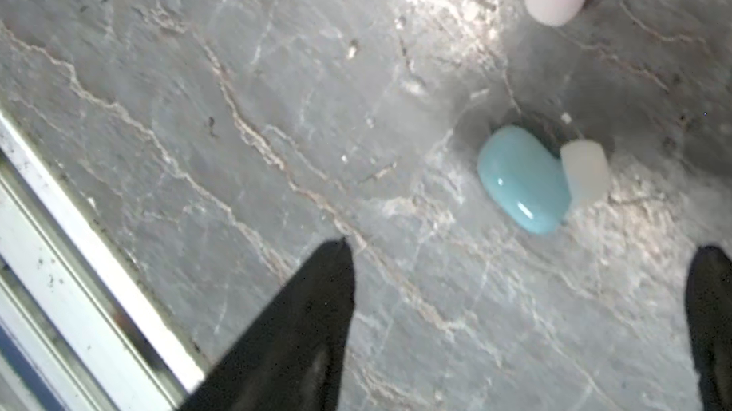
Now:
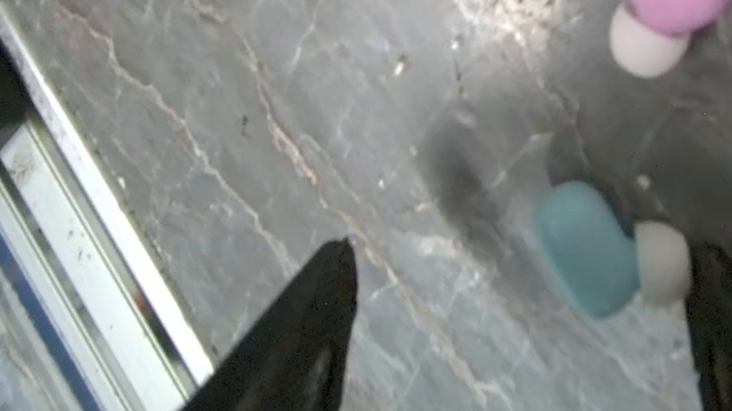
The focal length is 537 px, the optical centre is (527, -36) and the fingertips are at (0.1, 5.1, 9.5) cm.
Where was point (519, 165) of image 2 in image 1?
[463, 121]
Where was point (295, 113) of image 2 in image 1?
[259, 107]
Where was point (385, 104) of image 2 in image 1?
[342, 86]
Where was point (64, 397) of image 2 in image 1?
out of view
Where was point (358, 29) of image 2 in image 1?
[312, 23]
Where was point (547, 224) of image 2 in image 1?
[491, 167]
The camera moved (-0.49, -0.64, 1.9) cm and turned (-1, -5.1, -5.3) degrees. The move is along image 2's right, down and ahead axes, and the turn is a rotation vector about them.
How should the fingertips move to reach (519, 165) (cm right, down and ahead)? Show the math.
Same point in image 1: (463, 121)
Lens distortion: small
With the camera's turn undone = (463, 121) rotated by (1, 5.1, 5.3) degrees = (498, 105)
Shift in y = 105 − 165 = -60 px
Pixels from centre = 105 − (-36) = 141 px
Depth = (focal length × move down − pixels from centre × move ahead) / shift = (537 × (-0.64) − 141 × 1.9) / (-60) = (-343.68 − 267.9) / (-60) = -611.58 / (-60) = 10.2 cm
Right of the camera ≈ -0.2 cm
Down from the camera ≈ 3.6 cm
Offset = (right, down, depth) − fingertips = (-0.2, 3.6, 10.2) − (0.1, 5.1, 9.5) = (-0.3, -1.5, 0.7) cm
Between the fingers? maybe
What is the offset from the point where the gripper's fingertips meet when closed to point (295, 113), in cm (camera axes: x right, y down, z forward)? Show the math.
Same point in image 1: (259, 107)
Lens distortion: small
With the camera's turn undone = (259, 107) rotated by (1, 5.1, 5.3) degrees = (306, 69)
Shift in y = 69 − 113 = -44 px
Pixels from centre = 69 − (-36) = 105 px
Depth = (focal length × move down − pixels from centre × move ahead) / shift = (537 × (-0.64) − 105 × 1.9) / (-44) = (-343.68 − 199.5) / (-44) = -543.18 / (-44) = 12.3 cm
Right of the camera ≈ -5.3 cm
Down from the camera ≈ 3.2 cm
Offset = (right, down, depth) − fingertips = (-5.3, 3.2, 12.3) − (0.1, 5.1, 9.5) = (-5.4, -1.9, 2.8) cm
Between the fingers? no
